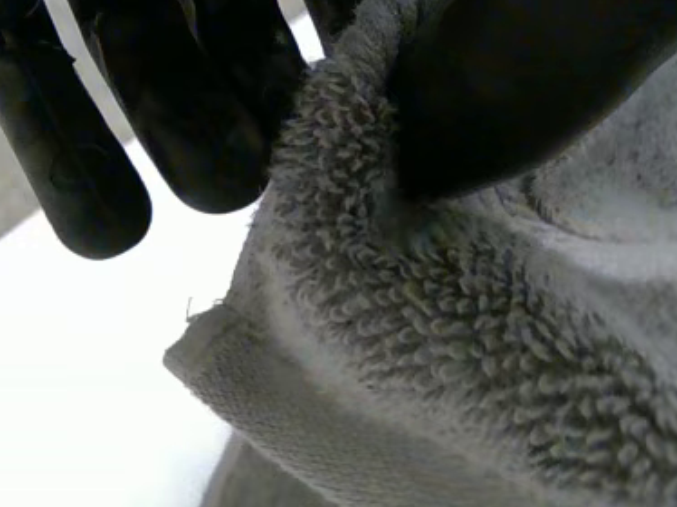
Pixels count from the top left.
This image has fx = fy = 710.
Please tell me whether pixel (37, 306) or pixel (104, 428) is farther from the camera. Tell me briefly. I think pixel (37, 306).
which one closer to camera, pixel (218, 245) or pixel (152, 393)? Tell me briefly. Closer: pixel (152, 393)
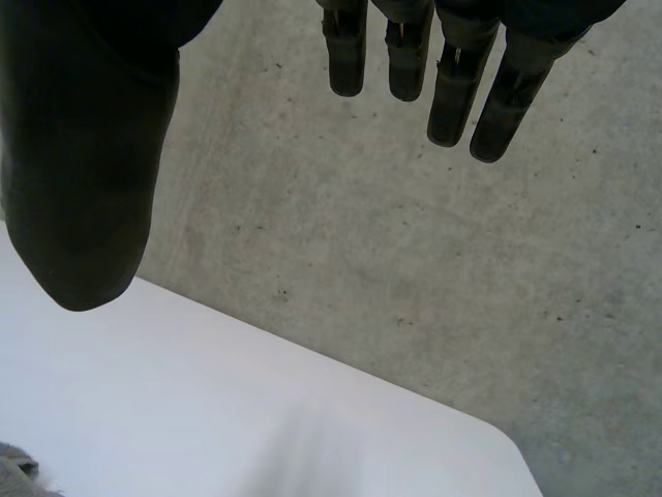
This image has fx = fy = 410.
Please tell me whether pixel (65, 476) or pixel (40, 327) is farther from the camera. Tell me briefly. I think pixel (40, 327).
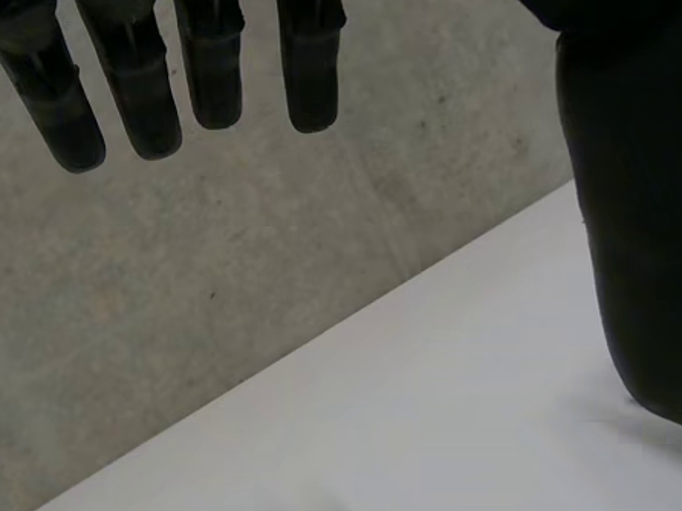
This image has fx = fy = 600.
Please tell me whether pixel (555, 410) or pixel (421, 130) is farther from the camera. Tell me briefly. I think pixel (421, 130).
